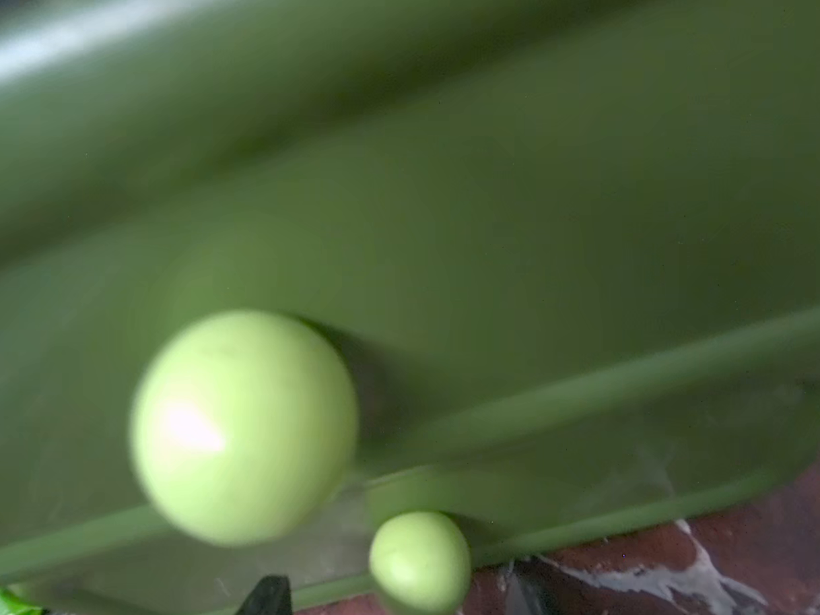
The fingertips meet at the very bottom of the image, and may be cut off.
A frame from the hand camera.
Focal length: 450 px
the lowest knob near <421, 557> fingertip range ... 0.012 meters
